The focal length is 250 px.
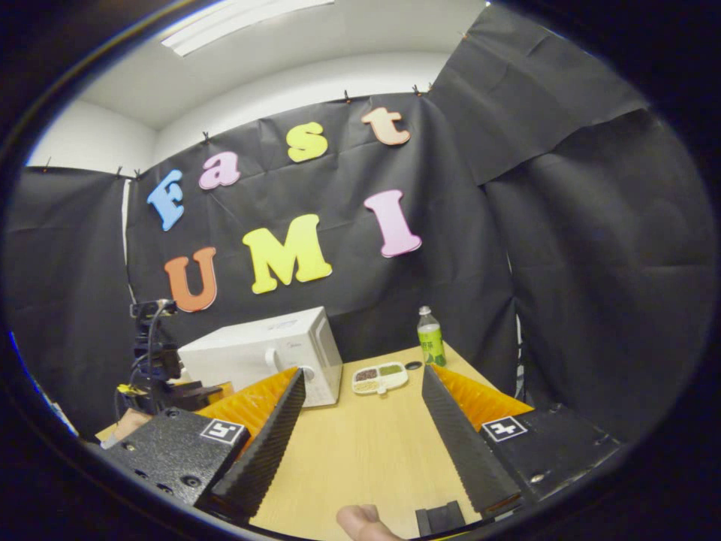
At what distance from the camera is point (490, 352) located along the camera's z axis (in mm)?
876

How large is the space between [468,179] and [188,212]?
1.29m

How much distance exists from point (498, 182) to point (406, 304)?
63.5cm

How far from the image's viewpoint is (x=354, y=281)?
89.8 cm

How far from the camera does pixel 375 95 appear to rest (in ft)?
3.11

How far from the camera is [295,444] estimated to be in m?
0.37

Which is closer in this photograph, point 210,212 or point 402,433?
point 402,433

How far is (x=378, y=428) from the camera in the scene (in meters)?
0.39

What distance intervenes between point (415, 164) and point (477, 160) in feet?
0.86

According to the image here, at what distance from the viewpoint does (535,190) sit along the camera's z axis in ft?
1.89

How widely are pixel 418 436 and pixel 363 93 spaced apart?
155.4 cm

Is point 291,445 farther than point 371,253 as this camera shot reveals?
No

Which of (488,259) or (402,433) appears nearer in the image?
(402,433)

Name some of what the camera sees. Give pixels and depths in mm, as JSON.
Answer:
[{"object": "microwave", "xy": [265, 353], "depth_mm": 512}, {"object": "tray", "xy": [380, 377], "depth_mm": 624}]

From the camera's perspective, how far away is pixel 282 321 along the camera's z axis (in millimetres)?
665

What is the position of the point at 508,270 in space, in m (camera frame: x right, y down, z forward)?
(0.605, -0.004, 0.855)

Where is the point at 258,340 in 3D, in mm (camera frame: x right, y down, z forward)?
(-241, 187, 517)

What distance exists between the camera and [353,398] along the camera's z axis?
1.796 ft
